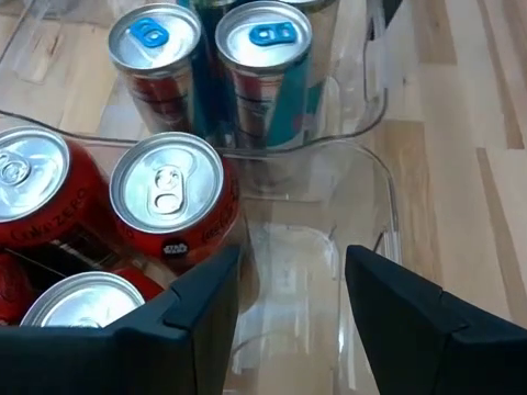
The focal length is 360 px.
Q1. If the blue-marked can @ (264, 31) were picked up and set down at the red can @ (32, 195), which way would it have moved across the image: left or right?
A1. left

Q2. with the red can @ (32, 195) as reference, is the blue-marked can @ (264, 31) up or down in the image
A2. up

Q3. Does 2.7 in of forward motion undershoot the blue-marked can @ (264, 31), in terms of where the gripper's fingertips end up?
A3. yes

